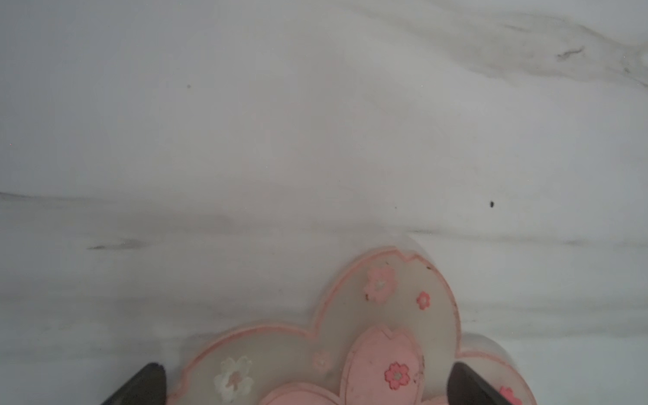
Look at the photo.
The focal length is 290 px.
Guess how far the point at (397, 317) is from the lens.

Approx. 12.2 cm.

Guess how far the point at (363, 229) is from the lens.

Approx. 12.1 cm.

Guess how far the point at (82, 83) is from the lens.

Approx. 9.4 cm.

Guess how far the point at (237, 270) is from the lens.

Approx. 10.4 cm.

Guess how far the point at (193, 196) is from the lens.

Approx. 10.2 cm.

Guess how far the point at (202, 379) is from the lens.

Approx. 9.7 cm.

